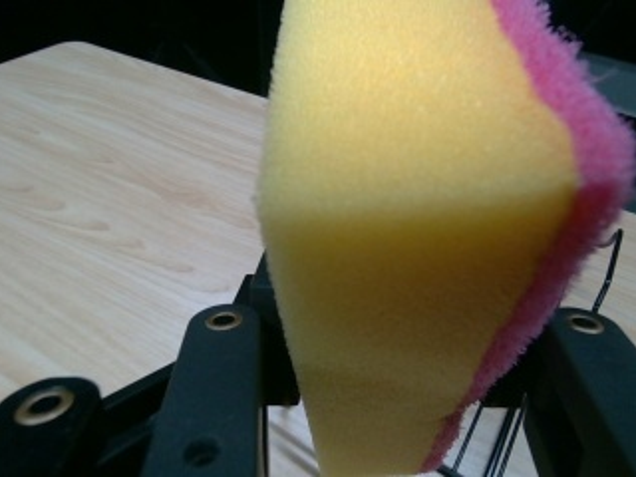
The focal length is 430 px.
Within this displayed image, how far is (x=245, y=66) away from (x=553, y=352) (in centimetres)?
186.6

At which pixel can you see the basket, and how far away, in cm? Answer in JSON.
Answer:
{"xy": [611, 269], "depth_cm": 29.7}

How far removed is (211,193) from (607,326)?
332 millimetres

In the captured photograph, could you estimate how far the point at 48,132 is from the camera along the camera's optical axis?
0.437 m

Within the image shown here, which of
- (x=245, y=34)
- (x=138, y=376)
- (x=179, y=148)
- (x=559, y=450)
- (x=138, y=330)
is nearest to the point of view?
(x=559, y=450)

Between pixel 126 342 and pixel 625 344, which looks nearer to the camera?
pixel 625 344

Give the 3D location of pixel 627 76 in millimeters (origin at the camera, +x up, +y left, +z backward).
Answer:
(475, -905, -1205)

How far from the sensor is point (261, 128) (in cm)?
44.1

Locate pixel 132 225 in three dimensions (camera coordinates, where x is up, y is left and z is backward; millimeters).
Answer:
(10, 143, -341)

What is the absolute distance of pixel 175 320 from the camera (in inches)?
10.92

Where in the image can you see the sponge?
(420, 229)

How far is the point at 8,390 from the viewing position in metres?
0.247

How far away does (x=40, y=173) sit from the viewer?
38.8 cm

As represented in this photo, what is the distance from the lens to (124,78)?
521 millimetres

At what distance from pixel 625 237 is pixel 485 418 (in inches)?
8.08

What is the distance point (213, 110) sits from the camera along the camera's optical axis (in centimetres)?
46.7

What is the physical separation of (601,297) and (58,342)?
0.349 metres

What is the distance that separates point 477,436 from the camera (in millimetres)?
225

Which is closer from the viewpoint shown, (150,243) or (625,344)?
(625,344)
